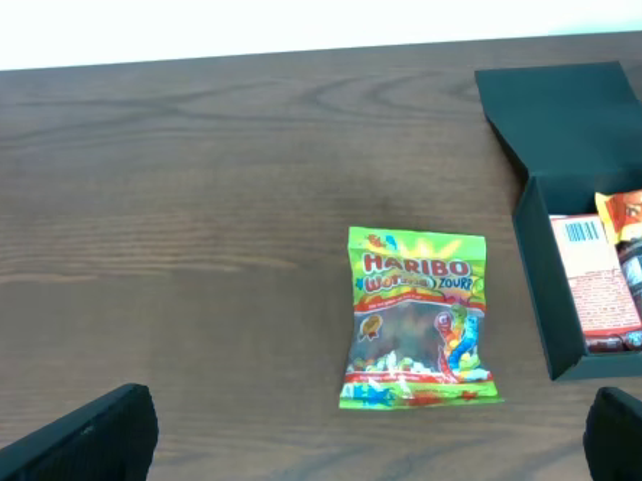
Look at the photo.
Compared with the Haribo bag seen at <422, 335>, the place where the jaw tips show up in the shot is lower.
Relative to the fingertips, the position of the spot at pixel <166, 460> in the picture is lower.
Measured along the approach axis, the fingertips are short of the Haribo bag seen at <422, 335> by 276mm.
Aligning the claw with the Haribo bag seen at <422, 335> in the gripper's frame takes 52mm to the right and 190mm down.
